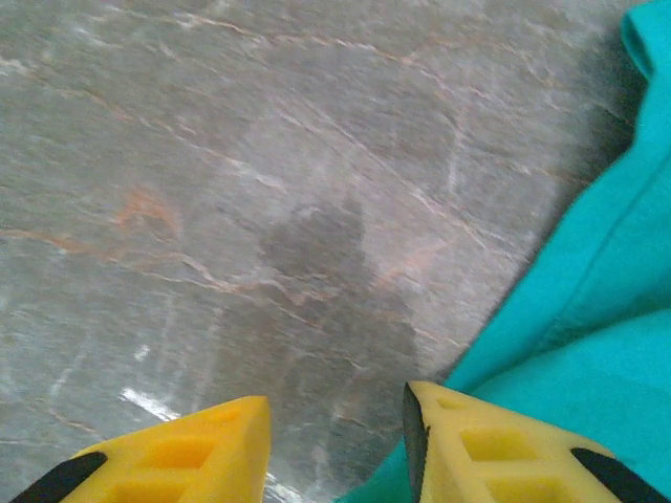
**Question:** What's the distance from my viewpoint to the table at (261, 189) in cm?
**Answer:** About 11.7cm.

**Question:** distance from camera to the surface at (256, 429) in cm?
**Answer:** About 8.0cm.

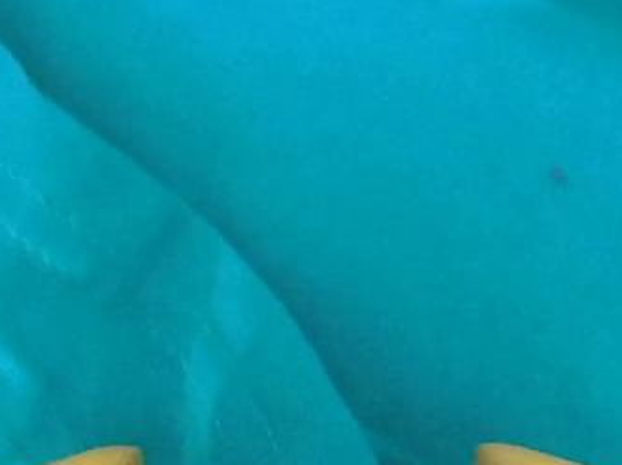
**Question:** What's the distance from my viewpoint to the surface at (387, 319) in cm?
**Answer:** About 10.9cm.

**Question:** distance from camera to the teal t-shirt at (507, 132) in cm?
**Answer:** About 11.1cm.

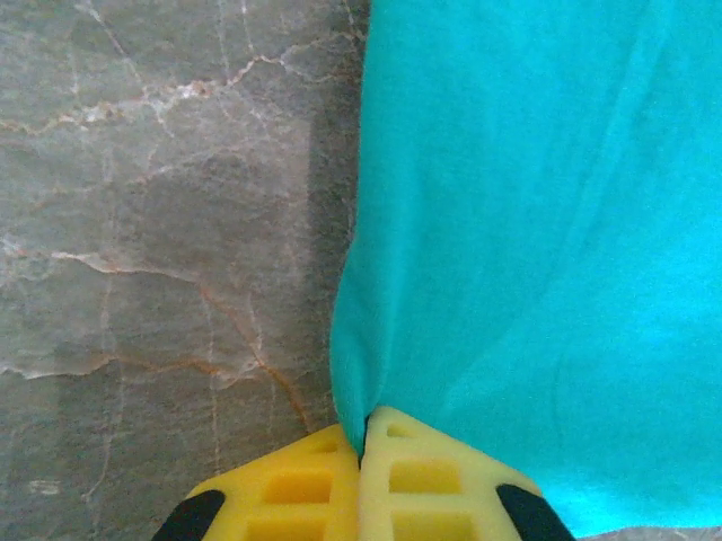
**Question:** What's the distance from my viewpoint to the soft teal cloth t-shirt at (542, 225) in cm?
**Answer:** About 10.0cm.

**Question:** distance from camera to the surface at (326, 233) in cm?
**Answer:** About 9.1cm.

